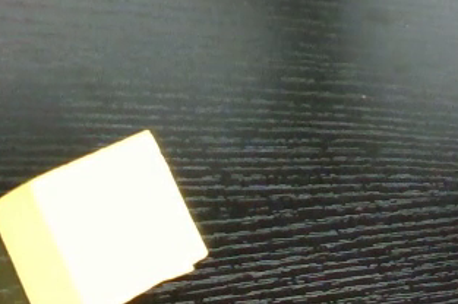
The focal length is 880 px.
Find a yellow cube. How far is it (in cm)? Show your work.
Pixel: (98, 227)
Opposite edges: (16, 271), (181, 195)
Apparent size = √((181 - 16)² + (271 - 195)²) = 182 px
Physical size ≈ 4.8 cm
Depth = focal length · physical size / apparent size = 880 · 4.8 / 182 = 23.2 cm
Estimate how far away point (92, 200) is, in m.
0.22
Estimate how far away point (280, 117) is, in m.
0.30
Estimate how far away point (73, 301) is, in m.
0.21
